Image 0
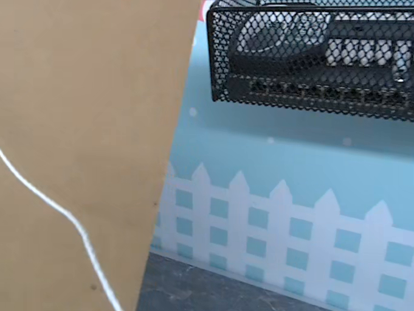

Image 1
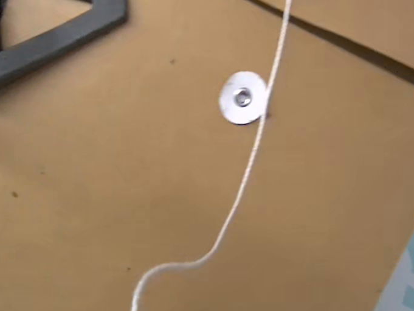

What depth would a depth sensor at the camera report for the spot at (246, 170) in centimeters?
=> 20.8
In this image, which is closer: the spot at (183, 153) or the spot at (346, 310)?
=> spot at (183, 153)
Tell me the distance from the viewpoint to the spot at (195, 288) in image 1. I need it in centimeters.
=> 22.0
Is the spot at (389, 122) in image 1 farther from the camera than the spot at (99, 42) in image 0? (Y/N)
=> Y
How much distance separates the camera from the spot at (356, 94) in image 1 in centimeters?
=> 21.0
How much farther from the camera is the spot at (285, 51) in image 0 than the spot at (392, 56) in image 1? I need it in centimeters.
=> 15.5
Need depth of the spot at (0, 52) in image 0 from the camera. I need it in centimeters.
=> 14.7
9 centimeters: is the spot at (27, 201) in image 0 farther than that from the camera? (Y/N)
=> Y
